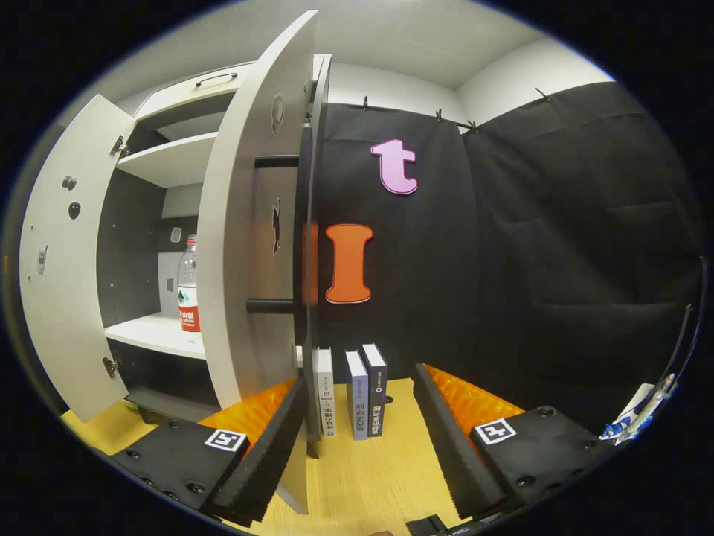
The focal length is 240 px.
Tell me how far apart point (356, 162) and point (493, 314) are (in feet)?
3.279

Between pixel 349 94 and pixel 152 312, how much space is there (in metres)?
1.662

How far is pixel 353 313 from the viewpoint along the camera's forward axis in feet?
3.041

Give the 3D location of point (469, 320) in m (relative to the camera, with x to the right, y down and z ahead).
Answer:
(0.542, 0.282, 1.029)

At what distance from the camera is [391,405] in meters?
0.724

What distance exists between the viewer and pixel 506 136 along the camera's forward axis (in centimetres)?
87.8

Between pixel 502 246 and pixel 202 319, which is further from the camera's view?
pixel 502 246

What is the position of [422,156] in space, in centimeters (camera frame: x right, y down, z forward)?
(31.8, -61.4, 101.6)

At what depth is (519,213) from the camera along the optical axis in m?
0.874

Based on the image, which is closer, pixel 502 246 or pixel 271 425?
pixel 271 425

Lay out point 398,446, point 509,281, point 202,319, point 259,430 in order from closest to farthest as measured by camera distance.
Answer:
point 259,430, point 202,319, point 398,446, point 509,281

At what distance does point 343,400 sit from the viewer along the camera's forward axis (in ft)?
2.455

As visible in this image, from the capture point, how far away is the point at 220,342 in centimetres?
11.2

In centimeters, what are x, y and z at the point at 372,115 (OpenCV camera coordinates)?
(8.8, -89.8, 100.3)

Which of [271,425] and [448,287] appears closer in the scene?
[271,425]

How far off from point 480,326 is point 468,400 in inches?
43.78

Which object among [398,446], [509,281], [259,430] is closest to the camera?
[259,430]

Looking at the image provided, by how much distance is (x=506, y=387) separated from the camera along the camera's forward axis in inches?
32.35

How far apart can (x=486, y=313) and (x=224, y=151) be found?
3.899 feet

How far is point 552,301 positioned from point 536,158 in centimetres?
71.4

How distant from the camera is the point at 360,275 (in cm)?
92.0

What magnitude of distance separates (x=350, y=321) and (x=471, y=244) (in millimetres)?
693

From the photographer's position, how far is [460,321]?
3.344 feet
